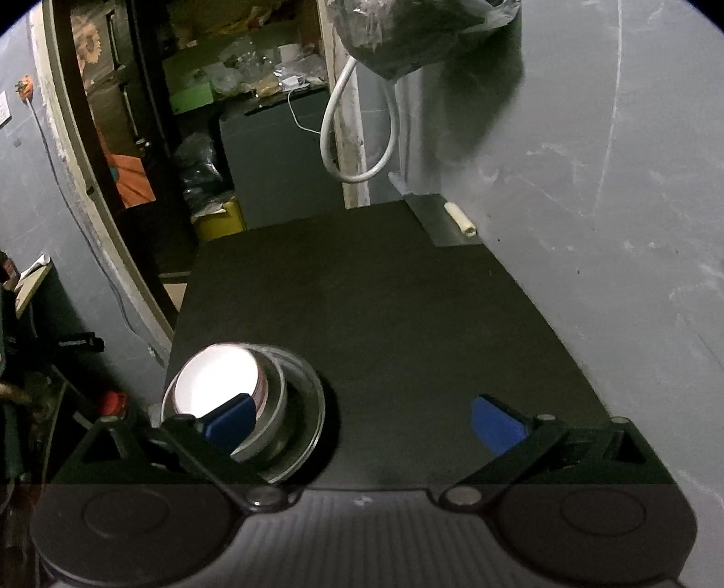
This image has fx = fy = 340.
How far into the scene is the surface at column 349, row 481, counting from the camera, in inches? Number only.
10.8

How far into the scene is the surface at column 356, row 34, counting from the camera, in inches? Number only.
14.6

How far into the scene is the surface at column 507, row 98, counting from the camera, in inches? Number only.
14.0

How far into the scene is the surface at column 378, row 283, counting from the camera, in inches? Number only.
18.8

